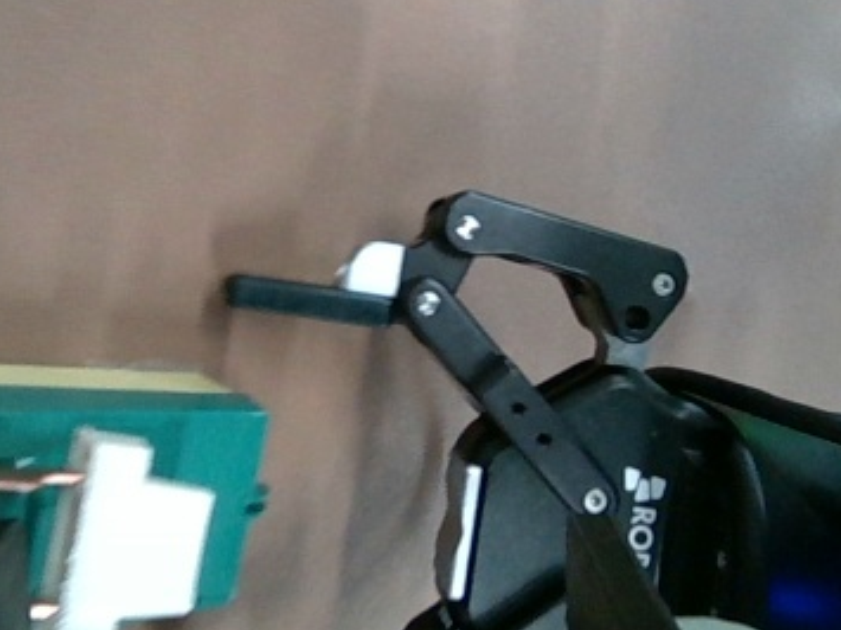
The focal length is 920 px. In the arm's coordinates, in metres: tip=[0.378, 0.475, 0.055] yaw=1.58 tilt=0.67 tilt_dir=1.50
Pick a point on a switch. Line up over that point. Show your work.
Switch: pixel (136, 538)
Spot straight below the gripper: (209, 469)
Gap right in the image ≈ -0.023 m
Gap up in the image ≈ -0.001 m
Image right, in the arm's axes = (cos(yaw), sin(yaw)) = (cos(1.58), sin(1.58)) = (-0.009, 1.000)
Image up, in the arm's axes = (-sin(yaw), cos(yaw)) = (-1.000, -0.009)
Move = gap right · image right + gap up · image up = -0.023 · (-0.009, 1.000) + (-0.001) · (-1.000, -0.009) = (0.001, -0.023) m
Target = tip + move = (0.378, 0.475) + (0.001, -0.023) = (0.379, 0.452) m
Distance to move = √(0.001² + (-0.023)²) = 0.023 m
Already lined up (within 0.02 m)? 0.023 ≥ 0.02, so no
